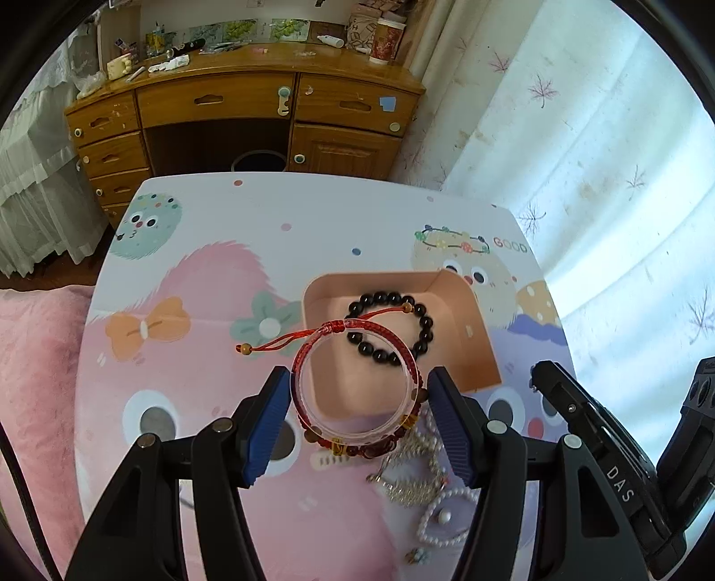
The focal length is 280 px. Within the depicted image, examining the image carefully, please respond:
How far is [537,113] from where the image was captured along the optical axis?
0.322 metres

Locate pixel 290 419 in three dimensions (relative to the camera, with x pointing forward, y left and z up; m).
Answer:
(0.223, 0.058, -0.103)

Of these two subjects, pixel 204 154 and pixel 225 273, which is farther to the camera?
pixel 204 154

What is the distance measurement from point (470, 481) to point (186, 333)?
0.265 metres

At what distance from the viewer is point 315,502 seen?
19.2 centimetres

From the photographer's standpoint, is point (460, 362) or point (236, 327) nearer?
point (236, 327)

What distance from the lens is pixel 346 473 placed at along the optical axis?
0.211 m

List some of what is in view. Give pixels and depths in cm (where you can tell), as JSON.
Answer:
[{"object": "peach box", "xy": [474, 349], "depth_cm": 27.2}, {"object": "curtain", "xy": [581, 157]}, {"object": "black bead bracelet", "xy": [393, 329]}, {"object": "small table", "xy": [201, 402], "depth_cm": 20.9}, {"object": "wooden desk", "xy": [241, 98], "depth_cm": 54.8}, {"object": "red braided bracelet", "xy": [358, 402]}]

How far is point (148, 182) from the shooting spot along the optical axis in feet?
1.005

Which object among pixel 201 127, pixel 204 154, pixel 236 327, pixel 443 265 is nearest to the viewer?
pixel 236 327

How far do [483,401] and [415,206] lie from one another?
0.288 m

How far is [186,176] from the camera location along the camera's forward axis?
1.069 feet

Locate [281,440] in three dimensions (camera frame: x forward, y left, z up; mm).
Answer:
(213, 65, -120)

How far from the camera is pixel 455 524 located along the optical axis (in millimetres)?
200

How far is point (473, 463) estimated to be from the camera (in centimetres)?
6.2

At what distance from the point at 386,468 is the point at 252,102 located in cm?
84.2

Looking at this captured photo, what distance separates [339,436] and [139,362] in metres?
0.228

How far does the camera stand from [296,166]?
792 millimetres
